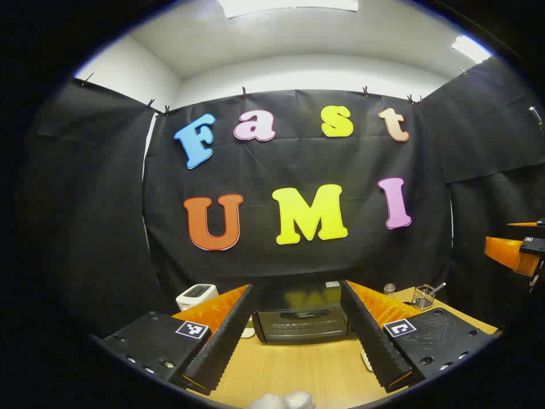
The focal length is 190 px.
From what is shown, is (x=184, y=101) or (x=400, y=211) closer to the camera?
(x=400, y=211)

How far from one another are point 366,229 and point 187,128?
1.105m

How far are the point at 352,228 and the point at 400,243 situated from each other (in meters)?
0.279

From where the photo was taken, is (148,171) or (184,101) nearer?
(148,171)

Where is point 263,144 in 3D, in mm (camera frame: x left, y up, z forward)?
(51, 340, 857)

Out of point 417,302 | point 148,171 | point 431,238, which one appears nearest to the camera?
point 417,302

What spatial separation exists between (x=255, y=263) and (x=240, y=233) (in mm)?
160

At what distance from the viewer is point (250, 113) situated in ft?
2.909

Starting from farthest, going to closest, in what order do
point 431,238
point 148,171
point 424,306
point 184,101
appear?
point 184,101
point 148,171
point 431,238
point 424,306

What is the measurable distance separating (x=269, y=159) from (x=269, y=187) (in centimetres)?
15.7

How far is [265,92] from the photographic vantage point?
89.6 cm

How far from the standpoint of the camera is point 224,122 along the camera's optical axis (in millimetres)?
884

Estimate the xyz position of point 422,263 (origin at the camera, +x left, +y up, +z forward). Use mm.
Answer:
(-740, -341, 633)

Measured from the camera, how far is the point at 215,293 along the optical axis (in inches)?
24.54

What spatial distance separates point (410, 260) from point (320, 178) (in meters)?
0.662

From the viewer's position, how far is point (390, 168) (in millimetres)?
774

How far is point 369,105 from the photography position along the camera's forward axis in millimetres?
840

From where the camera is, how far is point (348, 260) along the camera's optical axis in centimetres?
71.5

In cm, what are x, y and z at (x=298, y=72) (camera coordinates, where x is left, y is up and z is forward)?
(-13.2, 105.4, 94.4)

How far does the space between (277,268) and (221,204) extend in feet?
1.330

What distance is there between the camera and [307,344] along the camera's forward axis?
365mm

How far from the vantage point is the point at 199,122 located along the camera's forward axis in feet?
2.859
